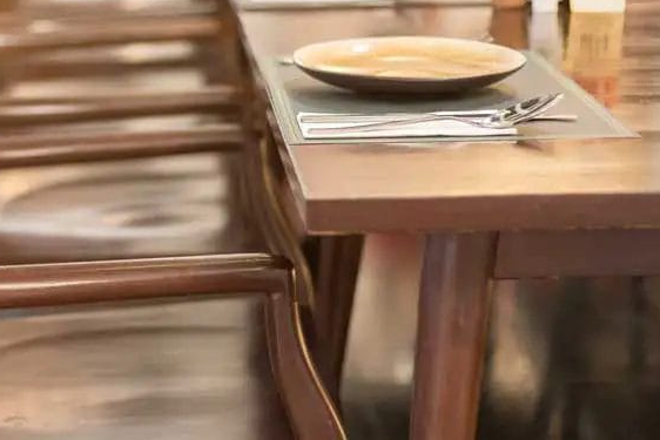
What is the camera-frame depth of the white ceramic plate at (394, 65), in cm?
274.9
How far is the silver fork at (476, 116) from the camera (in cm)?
250.7
